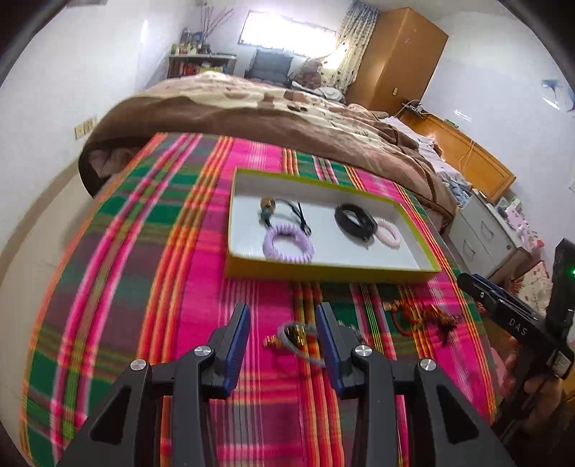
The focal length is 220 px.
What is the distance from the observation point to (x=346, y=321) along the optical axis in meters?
0.20

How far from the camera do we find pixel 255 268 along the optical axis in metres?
0.19

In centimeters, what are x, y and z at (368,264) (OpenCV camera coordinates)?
(10.4, 1.6, 26.1)

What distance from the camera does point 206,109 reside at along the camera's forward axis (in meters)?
0.63

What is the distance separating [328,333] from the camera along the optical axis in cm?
9.1

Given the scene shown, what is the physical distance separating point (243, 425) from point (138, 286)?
14.2 centimetres

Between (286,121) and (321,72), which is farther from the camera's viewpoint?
(321,72)

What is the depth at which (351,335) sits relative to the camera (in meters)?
0.09

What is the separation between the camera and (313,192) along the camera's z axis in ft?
1.02

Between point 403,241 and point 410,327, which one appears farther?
point 403,241

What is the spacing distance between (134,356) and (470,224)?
1276mm

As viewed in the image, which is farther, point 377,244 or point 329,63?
point 329,63

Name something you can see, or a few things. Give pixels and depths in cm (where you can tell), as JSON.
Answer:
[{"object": "black band", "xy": [354, 219]}, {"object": "lilac coil bracelet", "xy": [288, 244]}, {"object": "black cord pendant", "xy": [284, 212]}, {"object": "pale pink coil bracelet", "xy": [388, 232]}, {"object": "yellow-rimmed tray", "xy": [323, 268], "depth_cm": 19.9}]

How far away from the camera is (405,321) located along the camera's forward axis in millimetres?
219

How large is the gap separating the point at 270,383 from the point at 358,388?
103 millimetres

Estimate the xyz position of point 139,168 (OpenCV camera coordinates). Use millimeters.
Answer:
(-215, -122, 259)

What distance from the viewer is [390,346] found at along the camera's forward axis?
193 mm

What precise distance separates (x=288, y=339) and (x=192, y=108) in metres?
0.80
